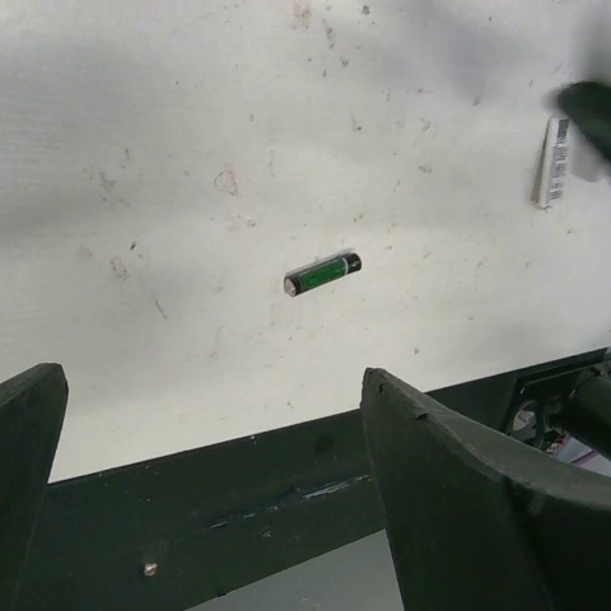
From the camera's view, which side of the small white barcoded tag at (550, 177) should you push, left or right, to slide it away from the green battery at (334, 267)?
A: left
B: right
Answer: A
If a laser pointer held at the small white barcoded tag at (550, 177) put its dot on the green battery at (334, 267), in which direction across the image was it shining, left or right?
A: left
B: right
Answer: A
